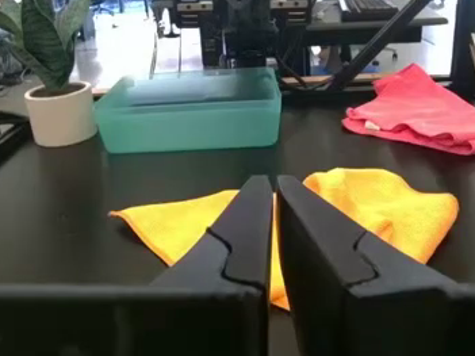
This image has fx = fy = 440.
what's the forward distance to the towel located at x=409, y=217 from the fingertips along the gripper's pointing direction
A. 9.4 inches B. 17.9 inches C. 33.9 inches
A. 9.4 inches
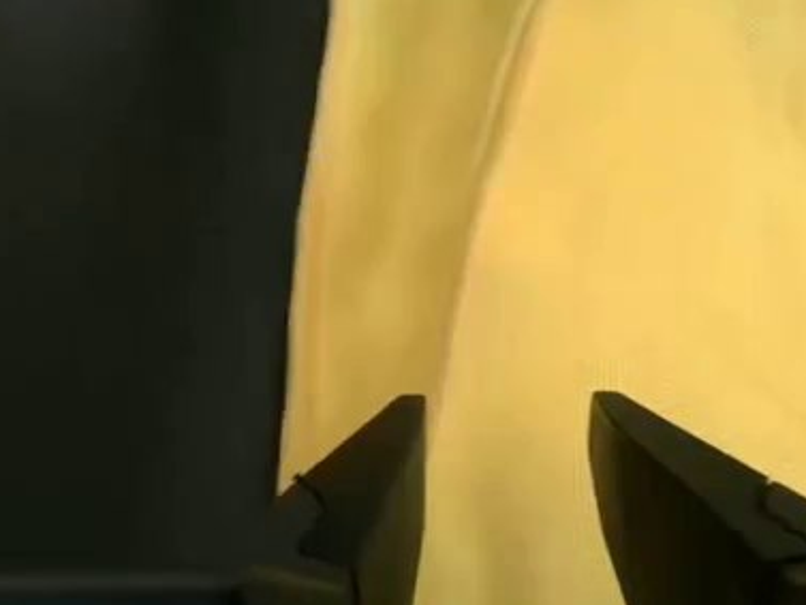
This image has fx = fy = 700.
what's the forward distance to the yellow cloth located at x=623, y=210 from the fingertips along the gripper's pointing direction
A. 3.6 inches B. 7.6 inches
A. 3.6 inches
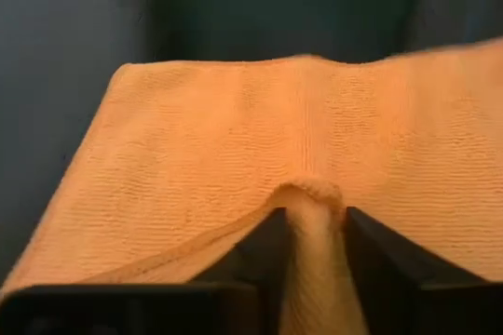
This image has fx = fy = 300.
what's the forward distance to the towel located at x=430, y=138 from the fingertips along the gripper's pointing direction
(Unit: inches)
1.1 inches
